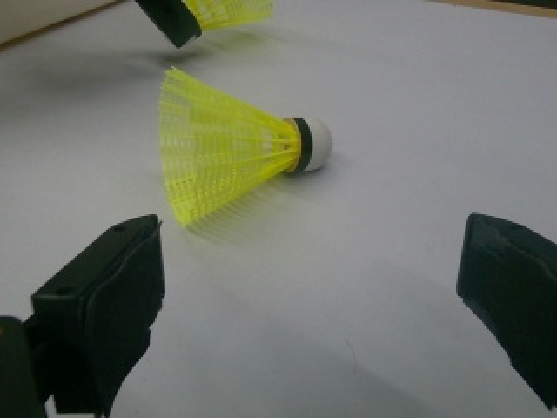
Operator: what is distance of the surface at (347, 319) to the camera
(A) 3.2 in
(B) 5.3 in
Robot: (B)
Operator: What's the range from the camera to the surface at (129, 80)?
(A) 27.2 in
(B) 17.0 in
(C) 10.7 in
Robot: (C)
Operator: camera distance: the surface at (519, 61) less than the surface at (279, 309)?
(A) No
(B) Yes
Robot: (A)
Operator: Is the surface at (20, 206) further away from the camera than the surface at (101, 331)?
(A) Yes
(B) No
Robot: (A)
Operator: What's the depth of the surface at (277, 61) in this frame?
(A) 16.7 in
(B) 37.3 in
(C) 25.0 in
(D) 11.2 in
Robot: (D)
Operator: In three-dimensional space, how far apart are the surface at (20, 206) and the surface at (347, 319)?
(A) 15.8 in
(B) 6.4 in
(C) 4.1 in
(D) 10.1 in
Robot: (B)
